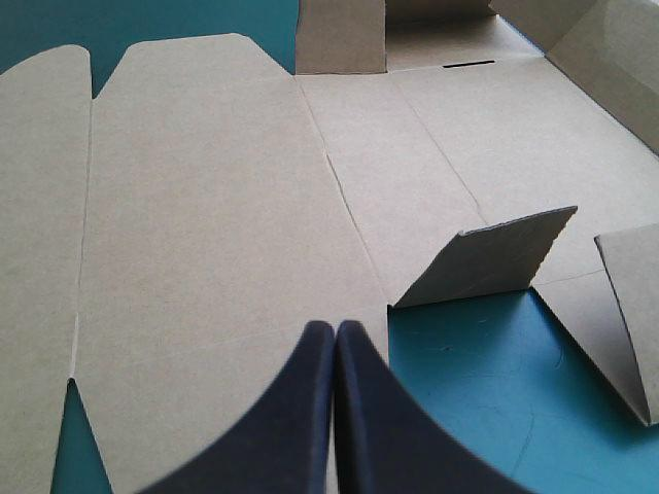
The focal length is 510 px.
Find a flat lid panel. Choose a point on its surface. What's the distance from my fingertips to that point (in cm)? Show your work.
Where the fingertips would meet: at (333, 356), depth ~ 12.2 cm
Flat lid panel: at (206, 207), depth ~ 37.7 cm
Forward = object depth - fingertip depth = 37.7 - 12.2 = 25.5 cm
Right of the fingertips ~ -9.1 cm
Down from the fingertips ~ -4.4 cm
Total distance = sqrt(forward**2 + right**2 + down**2) = sqrt(25.5**2 + (-9.1)**2 + (-4.4)**2) = 27.4 cm
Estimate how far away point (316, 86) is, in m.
0.500
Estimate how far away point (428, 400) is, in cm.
28.3
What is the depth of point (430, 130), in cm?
45.8
